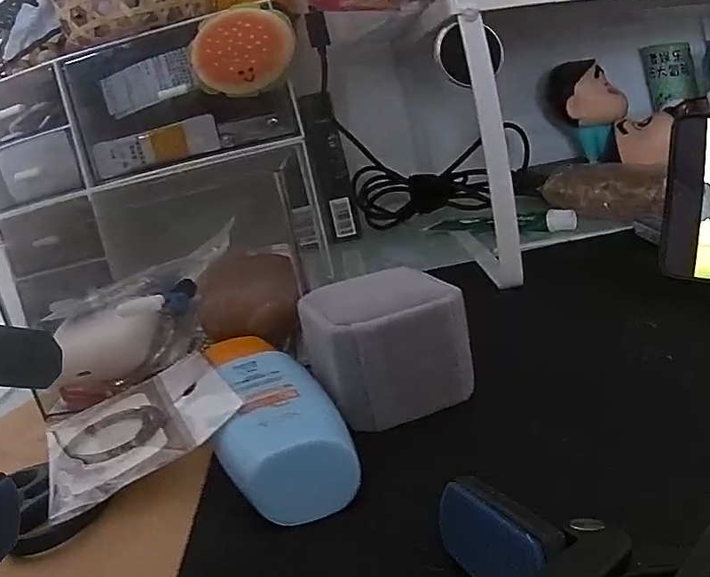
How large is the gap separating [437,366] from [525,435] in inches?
1.54

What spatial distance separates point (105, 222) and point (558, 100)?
1.222 feet

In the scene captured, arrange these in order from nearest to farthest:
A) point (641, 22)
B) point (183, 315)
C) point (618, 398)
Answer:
point (618, 398) → point (183, 315) → point (641, 22)

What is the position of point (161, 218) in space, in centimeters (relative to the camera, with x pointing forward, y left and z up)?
(42.1, 12.7, 4.7)

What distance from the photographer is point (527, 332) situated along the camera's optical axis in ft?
0.913

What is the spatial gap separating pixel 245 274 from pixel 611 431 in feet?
0.557

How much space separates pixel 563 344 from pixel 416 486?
0.104 metres

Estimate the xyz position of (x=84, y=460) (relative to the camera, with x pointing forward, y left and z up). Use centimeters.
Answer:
(21.1, 9.4, -6.1)

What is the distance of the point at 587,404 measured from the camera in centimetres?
21.3

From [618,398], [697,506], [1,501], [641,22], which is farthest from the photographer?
[641,22]

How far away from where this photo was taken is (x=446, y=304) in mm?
220

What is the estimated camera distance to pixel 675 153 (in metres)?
0.271

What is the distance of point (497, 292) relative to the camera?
1.089 feet

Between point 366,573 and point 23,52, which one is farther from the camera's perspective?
point 23,52

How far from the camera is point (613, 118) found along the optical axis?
19.86 inches

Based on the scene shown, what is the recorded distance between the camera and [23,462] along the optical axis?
0.805 feet

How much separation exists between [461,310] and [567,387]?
0.162 ft

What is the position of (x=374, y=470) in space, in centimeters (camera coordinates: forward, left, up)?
(19.8, -0.7, -5.6)

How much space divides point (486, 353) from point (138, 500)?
5.82 inches

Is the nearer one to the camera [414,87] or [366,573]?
[366,573]

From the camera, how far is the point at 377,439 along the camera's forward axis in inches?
8.50

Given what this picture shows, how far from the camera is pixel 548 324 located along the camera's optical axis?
0.924 ft

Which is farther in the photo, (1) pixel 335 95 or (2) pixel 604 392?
(1) pixel 335 95
